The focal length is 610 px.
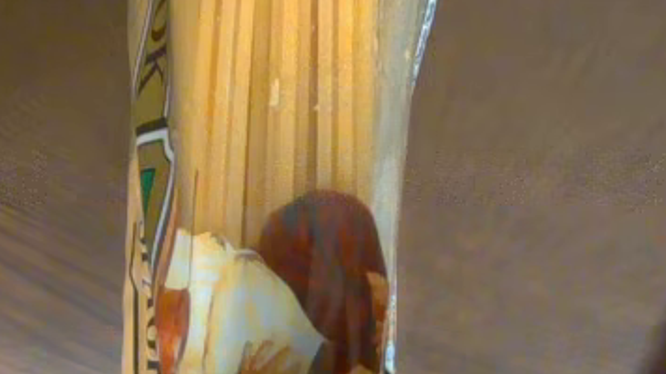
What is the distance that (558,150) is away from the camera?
0.621ft

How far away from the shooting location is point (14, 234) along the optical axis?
0.676ft

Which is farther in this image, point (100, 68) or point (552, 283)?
point (100, 68)

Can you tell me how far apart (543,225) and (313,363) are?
13.8cm

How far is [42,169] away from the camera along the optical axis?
20.8 cm

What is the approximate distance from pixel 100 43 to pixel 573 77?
158mm

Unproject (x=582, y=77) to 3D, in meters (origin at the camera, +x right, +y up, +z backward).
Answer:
(0.076, 0.033, -0.191)

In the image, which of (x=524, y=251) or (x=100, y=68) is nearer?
(x=524, y=251)

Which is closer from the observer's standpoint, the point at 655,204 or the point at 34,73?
the point at 655,204

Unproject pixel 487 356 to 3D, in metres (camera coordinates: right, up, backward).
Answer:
(0.046, -0.051, -0.185)

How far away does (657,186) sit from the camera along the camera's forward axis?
185 millimetres

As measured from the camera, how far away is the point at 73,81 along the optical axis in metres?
0.210

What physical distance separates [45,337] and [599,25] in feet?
0.678

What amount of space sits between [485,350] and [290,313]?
0.134 metres

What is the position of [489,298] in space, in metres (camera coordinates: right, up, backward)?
(0.047, -0.034, -0.187)

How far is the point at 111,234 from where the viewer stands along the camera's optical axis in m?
0.202

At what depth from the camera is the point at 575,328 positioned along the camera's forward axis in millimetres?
184

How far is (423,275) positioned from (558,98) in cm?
6.8

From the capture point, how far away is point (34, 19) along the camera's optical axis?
0.214 metres

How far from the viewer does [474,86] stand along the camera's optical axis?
194 millimetres

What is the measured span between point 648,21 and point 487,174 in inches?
2.64
